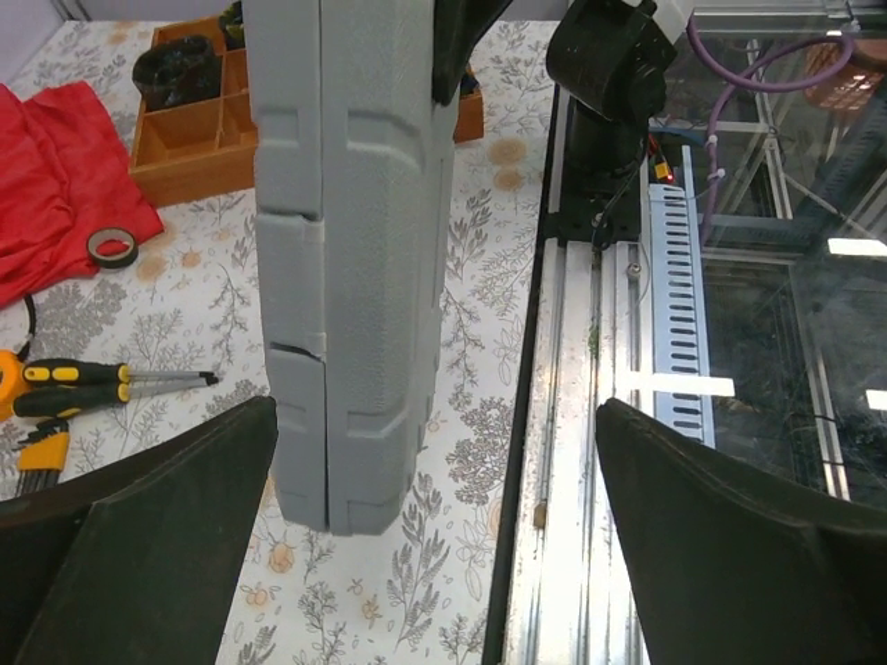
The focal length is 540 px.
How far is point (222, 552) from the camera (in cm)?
11.3
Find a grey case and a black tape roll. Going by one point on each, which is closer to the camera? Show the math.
Grey case: at (355, 139), depth ≈ 13.5 cm
Black tape roll: at (121, 259), depth ≈ 50.1 cm
Depths: 13.5 < 50.1
Closer to the camera: grey case
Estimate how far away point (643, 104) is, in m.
0.41
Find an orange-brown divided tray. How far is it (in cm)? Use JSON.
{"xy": [196, 162], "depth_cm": 51.0}
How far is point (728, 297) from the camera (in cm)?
43.0
